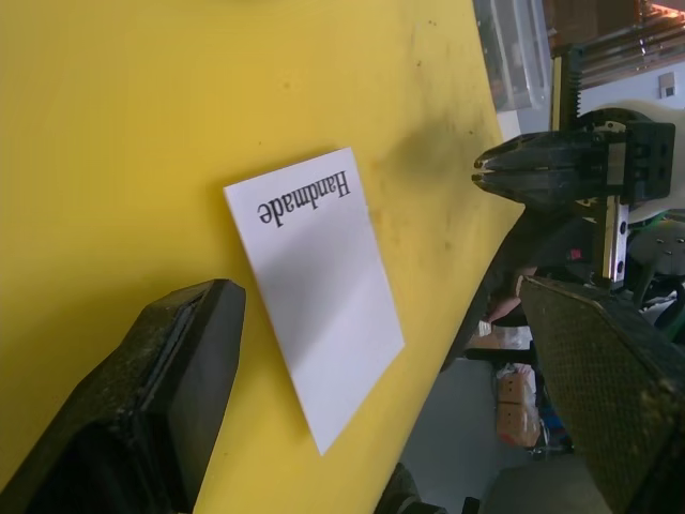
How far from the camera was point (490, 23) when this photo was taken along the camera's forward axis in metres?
0.382

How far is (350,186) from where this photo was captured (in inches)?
6.19

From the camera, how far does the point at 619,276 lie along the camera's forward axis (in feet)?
0.672

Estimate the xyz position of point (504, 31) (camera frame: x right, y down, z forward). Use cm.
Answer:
(14.5, -20.5, 37.9)

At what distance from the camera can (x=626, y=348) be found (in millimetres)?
65

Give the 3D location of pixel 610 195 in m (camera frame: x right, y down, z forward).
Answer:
(0.122, -0.029, 0.193)

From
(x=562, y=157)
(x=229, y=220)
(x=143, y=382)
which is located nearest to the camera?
(x=143, y=382)

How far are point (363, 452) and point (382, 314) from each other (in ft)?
0.178

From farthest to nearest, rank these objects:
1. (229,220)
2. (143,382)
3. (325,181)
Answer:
(325,181) → (229,220) → (143,382)

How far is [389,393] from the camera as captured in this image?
18.7 centimetres

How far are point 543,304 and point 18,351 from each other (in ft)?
0.337

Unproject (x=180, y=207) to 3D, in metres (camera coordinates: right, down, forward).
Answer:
(-0.040, -0.013, 0.104)

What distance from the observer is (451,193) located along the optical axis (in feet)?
0.912

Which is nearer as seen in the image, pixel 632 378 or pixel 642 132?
pixel 632 378

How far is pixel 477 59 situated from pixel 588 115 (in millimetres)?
206

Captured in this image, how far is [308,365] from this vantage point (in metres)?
0.128

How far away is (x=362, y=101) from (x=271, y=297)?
0.372ft

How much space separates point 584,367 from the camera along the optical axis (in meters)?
0.075

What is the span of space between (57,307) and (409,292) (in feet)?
0.520

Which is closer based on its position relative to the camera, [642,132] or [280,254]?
[280,254]

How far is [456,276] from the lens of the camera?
0.273m

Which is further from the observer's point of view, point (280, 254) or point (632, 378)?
point (280, 254)

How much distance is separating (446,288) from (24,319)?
8.54 inches
